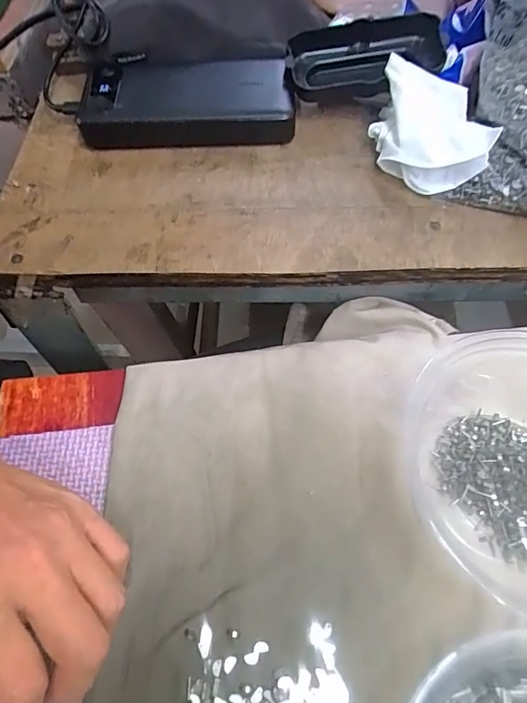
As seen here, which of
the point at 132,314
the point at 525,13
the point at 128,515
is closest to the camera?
the point at 128,515

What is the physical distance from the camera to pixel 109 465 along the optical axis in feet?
0.86

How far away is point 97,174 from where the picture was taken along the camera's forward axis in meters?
0.34

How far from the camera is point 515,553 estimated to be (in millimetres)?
238

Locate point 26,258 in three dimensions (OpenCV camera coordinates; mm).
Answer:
(-152, -60, 303)

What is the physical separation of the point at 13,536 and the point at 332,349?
200mm

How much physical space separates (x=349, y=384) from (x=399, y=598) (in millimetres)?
115

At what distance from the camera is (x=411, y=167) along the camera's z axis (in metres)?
0.30

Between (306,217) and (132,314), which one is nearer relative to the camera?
(306,217)

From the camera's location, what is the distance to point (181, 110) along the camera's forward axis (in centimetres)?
33.5

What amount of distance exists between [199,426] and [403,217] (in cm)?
18.7

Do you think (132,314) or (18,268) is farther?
(132,314)

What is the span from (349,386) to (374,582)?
0.11 meters

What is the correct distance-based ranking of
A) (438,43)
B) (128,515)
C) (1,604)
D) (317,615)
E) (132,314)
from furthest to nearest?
(132,314), (438,43), (128,515), (317,615), (1,604)

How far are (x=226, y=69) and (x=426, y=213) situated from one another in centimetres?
18.7

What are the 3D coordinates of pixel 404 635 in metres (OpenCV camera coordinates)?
(0.065, 0.132, 0.219)

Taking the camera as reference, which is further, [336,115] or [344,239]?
[336,115]

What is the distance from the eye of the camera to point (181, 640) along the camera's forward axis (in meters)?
0.22

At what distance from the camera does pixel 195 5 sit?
36.4cm

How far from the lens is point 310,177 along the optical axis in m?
0.33

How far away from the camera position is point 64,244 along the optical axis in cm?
30.9

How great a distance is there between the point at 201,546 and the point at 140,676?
0.06 meters

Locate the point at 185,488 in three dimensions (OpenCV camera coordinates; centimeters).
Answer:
(-4.2, 7.3, 25.4)
